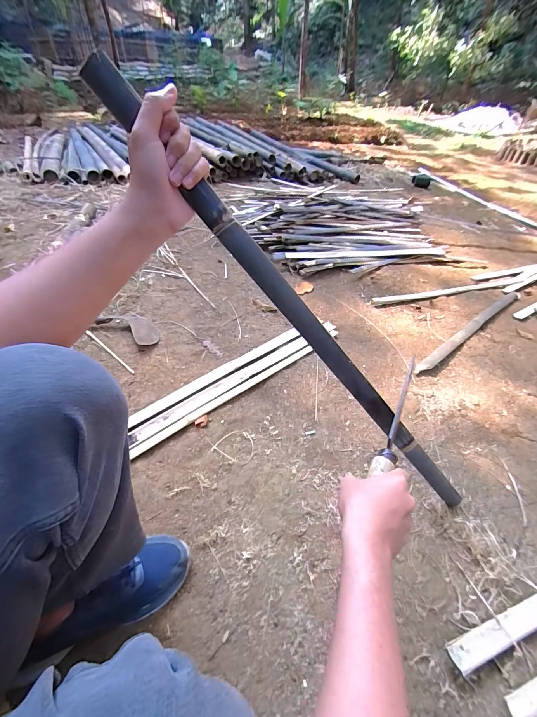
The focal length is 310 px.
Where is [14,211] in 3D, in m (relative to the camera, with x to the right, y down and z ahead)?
(-1.507, -0.873, 1.827)

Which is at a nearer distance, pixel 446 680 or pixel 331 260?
pixel 446 680

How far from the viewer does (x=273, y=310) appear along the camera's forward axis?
118.9 cm

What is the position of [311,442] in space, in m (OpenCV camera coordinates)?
(0.109, 0.213, 0.786)

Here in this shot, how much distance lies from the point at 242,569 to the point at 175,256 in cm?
136.2

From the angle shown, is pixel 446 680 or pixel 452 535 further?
pixel 452 535

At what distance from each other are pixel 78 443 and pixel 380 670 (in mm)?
278

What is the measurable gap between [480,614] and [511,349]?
0.921 metres

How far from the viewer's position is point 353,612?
0.827 feet

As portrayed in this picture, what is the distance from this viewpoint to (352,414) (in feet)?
2.810

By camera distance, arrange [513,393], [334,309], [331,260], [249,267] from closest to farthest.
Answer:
[249,267] < [513,393] < [334,309] < [331,260]

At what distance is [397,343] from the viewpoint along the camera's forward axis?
109.4 centimetres

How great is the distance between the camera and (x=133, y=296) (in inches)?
48.09

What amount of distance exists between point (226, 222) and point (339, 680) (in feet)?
1.408

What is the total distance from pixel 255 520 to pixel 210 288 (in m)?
0.948

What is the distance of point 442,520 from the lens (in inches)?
25.27

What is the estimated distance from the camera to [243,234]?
0.385m

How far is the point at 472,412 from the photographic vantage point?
0.892 meters

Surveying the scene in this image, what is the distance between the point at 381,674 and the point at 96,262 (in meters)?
0.435

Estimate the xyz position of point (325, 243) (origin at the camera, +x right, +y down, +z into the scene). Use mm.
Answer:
(285, -576, 1544)

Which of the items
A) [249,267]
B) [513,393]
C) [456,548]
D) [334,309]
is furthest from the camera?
[334,309]

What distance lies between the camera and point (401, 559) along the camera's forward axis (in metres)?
0.593

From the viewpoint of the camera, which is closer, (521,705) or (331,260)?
(521,705)
